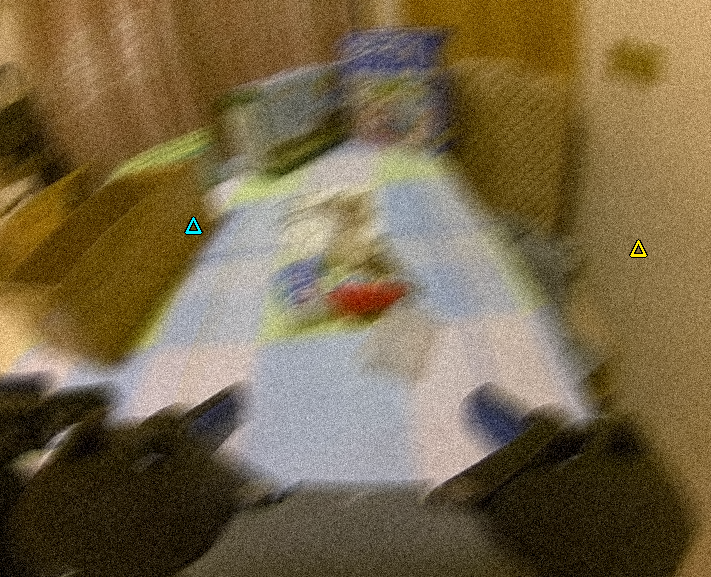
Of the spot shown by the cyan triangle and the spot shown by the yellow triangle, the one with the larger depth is the spot shown by the yellow triangle.
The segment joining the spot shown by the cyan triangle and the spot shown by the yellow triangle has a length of 96 cm.
